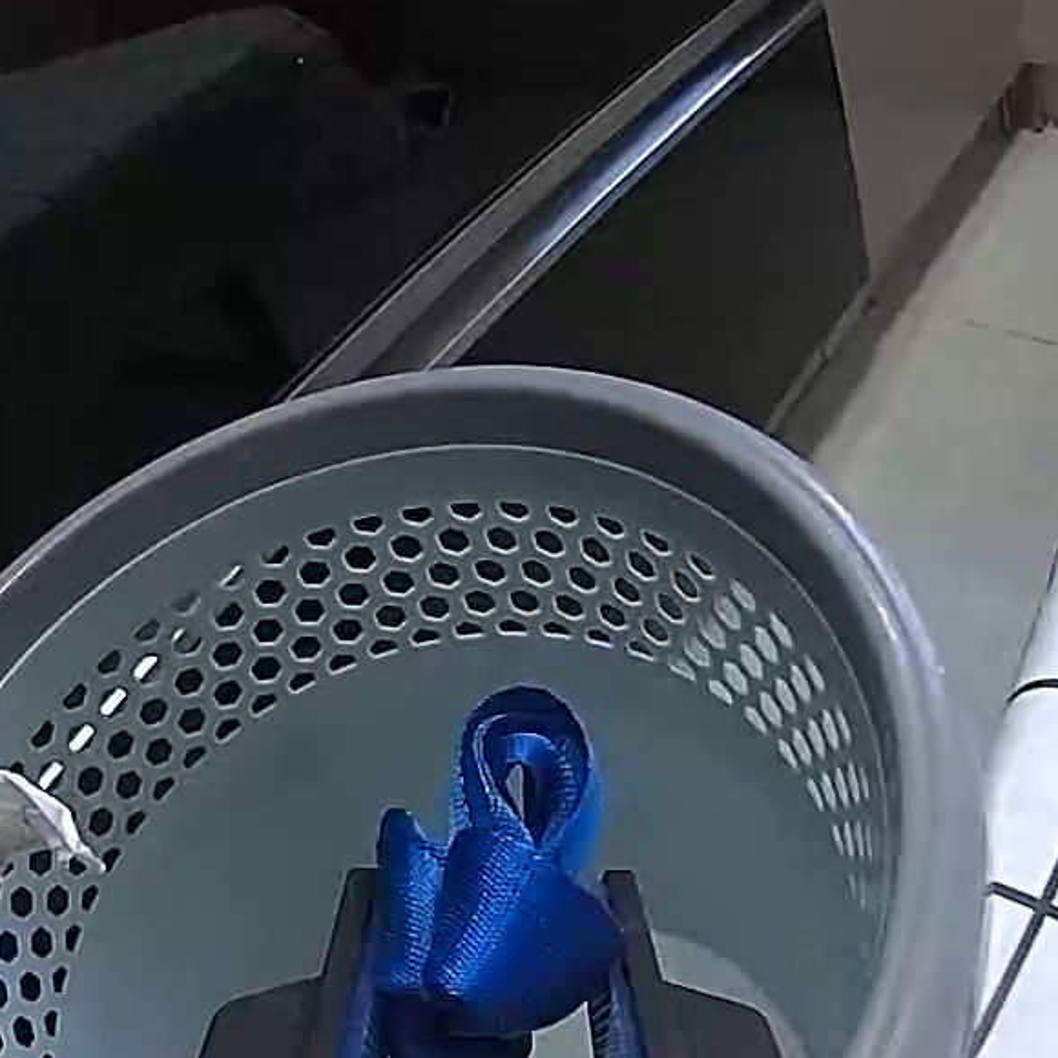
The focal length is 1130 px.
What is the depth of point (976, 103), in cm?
94.0
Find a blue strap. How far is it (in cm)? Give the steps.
Pixel: (493, 938)
Endpoints: (378, 907), (583, 885)
Span in the image = √((583 - 378)² + (907 - 885)²) = 206 px
Actual span ≈ 2.1 cm
Distance = focal length · actual span / span in the image = 1130 · 2.1 / 206 = 11.5 cm
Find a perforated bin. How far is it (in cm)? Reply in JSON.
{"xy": [250, 650], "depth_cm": 34.0}
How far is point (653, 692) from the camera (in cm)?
32.1
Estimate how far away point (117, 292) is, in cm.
37.2
